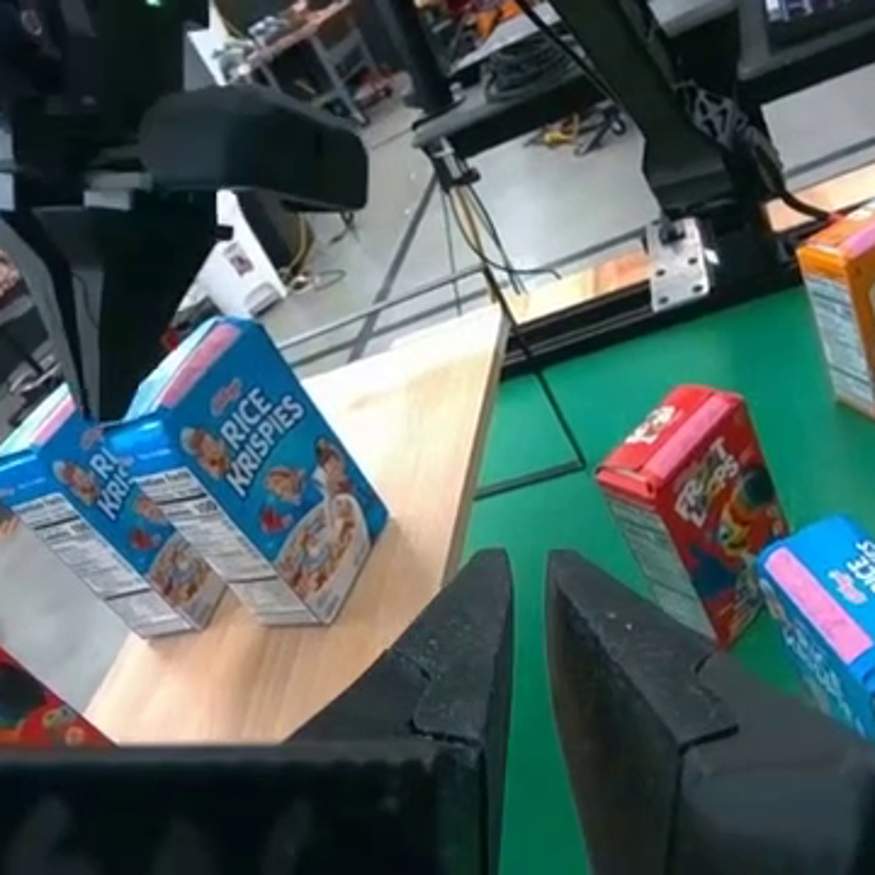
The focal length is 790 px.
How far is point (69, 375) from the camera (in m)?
0.273
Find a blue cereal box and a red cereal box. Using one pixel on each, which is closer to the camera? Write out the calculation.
Blue cereal box: pixel (246, 472), depth ≈ 32.3 cm
Red cereal box: pixel (684, 477), depth ≈ 37.1 cm
Compare the depths: 32.3 < 37.1
Closer: blue cereal box
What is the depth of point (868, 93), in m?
2.976
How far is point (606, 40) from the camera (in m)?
0.504
